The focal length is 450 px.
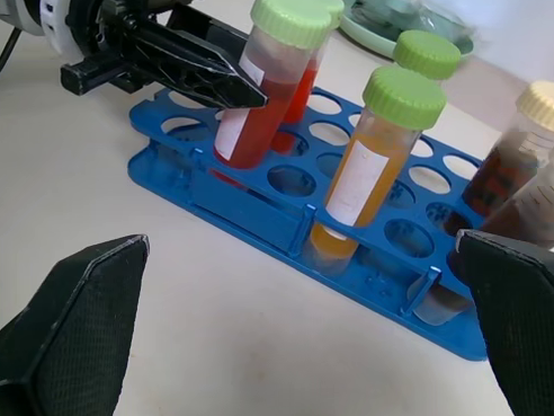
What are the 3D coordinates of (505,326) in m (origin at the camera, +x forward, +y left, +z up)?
(0.082, -0.042, -0.022)

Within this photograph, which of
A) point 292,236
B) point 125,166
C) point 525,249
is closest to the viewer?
point 525,249

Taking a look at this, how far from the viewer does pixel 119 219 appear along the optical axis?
0.26 metres

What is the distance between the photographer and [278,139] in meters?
0.28

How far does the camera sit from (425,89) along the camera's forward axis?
19.1 centimetres

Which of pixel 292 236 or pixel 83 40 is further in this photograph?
pixel 292 236

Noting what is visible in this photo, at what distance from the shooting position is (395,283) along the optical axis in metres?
0.26

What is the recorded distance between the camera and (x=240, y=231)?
10.29 inches

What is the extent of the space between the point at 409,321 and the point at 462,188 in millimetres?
93

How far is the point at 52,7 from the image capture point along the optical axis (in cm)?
20.6

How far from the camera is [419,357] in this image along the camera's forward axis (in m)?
0.24

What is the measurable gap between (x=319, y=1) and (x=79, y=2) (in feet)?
0.36

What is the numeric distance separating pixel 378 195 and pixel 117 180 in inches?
6.39

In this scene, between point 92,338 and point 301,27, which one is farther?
point 301,27

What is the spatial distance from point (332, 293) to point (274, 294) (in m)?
0.04

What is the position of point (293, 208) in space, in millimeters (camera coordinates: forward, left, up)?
(234, -8, 0)

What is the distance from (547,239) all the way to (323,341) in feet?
0.37

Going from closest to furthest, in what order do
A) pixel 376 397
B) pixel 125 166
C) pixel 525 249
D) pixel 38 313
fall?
pixel 38 313 < pixel 525 249 < pixel 376 397 < pixel 125 166

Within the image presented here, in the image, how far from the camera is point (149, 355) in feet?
0.66

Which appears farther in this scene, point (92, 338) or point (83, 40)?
point (83, 40)

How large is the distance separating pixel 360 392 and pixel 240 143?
5.39 inches

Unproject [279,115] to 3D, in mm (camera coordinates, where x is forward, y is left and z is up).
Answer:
(226, -1, 46)

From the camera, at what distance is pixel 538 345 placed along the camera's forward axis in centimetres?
7.3
